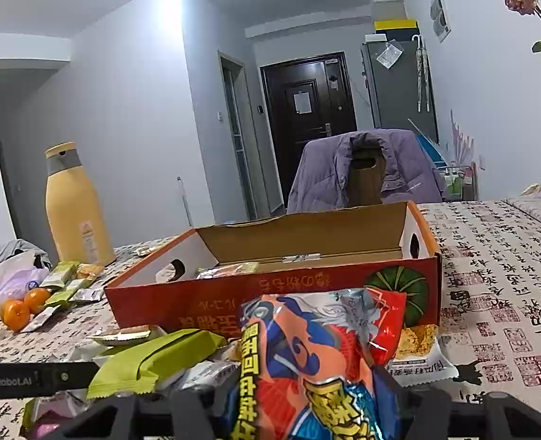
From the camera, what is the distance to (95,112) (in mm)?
3059

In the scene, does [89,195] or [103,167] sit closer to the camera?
[89,195]

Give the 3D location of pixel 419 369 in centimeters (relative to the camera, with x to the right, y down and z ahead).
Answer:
(10.0, 9.8, 20.7)

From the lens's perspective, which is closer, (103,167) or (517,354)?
(517,354)

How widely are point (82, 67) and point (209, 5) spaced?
145.1 cm

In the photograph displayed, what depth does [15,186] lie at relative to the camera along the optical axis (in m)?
3.512

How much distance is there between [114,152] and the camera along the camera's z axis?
3.100m

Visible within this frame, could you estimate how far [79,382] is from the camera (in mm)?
178

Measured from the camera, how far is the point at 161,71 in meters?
2.840

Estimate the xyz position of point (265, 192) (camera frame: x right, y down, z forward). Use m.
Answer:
(-0.063, -0.354, 4.499)

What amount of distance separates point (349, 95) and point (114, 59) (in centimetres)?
302.0

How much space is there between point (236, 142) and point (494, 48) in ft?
9.874

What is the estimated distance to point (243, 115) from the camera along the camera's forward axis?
13.752 ft

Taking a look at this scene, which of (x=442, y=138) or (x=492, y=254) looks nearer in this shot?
(x=492, y=254)

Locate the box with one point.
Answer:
[282,288]

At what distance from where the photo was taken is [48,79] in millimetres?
3112

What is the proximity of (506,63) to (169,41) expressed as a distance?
8.571ft

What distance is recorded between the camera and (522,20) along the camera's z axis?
0.898m
